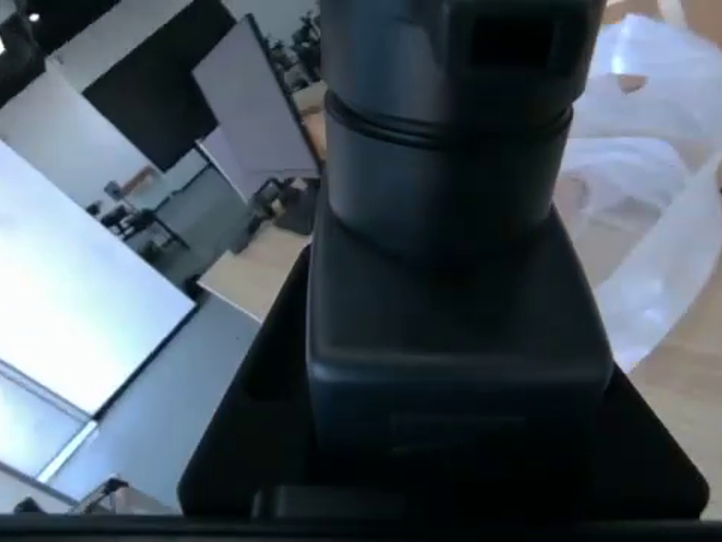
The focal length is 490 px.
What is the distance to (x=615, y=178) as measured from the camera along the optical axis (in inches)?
19.32

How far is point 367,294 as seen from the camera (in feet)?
0.226

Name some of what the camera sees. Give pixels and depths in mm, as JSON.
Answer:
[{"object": "bottle", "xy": [456, 286], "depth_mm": 70}, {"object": "bag", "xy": [667, 136], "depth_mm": 439}]

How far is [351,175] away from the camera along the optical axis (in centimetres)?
7.3

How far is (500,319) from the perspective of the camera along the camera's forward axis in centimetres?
6.6

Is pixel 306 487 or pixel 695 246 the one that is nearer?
pixel 306 487

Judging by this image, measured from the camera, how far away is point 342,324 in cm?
6.5

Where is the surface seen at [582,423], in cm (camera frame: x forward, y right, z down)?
(6.5, 3.0, 2.1)

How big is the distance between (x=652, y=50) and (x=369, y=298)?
0.427 metres

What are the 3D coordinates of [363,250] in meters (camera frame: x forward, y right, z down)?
(0.075, 0.000, -0.003)

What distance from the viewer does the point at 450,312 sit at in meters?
0.066

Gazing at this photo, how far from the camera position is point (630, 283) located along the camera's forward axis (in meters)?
0.334

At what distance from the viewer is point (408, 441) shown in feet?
0.219

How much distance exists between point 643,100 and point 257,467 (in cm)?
49.7

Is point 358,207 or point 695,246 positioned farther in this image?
point 695,246

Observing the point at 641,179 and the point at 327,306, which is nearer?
the point at 327,306

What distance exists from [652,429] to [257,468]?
2.35 inches

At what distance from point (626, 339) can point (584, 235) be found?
7.07 inches
